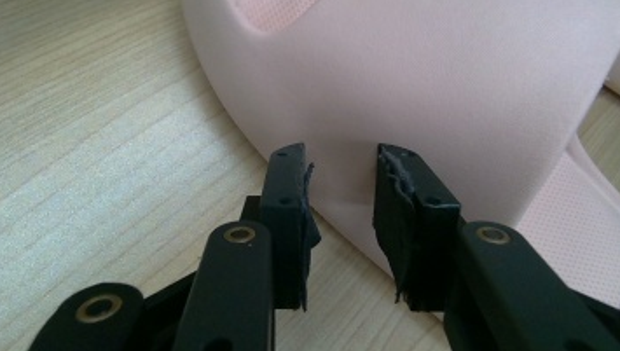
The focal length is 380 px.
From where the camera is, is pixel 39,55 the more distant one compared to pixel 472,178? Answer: yes
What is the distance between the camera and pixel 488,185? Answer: Close to 10.0 centimeters.
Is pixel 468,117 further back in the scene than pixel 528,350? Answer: yes
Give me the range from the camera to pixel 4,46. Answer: Maybe 11.9 centimeters.
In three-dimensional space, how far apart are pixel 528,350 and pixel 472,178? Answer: ~5.6 centimeters
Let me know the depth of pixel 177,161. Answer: I'd say 12.8 centimeters.
